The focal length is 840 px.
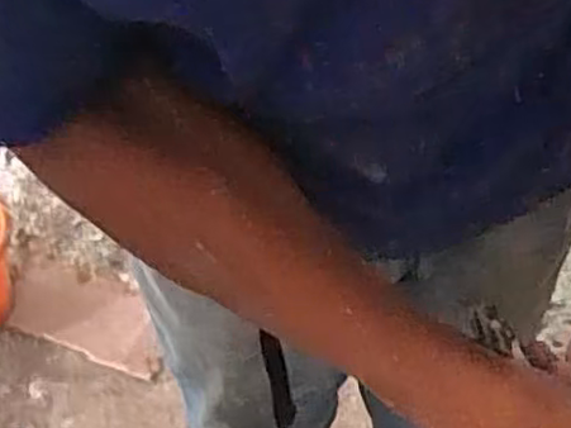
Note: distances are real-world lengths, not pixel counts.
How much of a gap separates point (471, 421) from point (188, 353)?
35.4cm

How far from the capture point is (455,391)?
0.349m

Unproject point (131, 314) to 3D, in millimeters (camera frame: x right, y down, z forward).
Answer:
(-249, 167, 1386)

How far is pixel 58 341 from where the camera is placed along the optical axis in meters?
1.352

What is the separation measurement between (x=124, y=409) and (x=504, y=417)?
1.010 m

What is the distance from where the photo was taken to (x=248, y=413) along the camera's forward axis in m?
0.700

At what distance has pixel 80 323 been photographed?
137.6 cm

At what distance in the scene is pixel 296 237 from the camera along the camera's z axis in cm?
37.7

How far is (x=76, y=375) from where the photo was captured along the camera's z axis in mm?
1317

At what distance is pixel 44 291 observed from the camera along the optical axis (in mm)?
1412

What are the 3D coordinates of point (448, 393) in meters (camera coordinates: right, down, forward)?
(0.070, 0.077, 0.349)

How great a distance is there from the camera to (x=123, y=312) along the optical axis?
54.82 inches

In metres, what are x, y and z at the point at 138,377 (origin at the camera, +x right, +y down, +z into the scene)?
(-0.225, 0.256, 1.305)

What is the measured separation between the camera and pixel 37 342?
135.3cm
